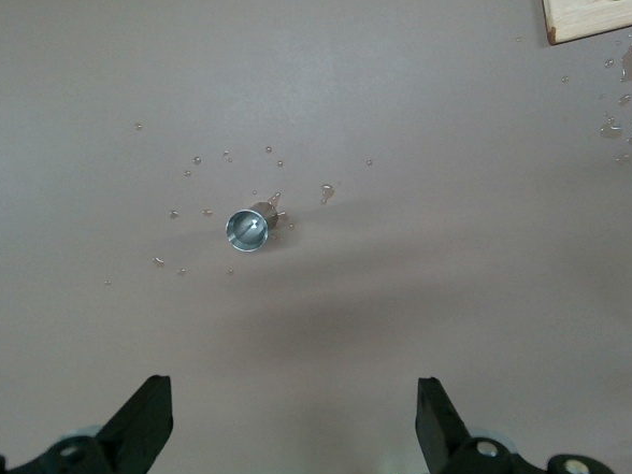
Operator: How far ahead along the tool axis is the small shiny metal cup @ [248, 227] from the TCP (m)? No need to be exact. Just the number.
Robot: 0.32
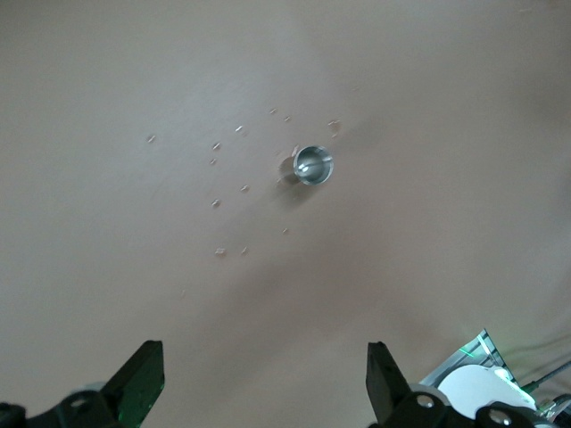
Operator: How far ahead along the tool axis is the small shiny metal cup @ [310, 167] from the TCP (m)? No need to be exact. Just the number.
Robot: 0.37
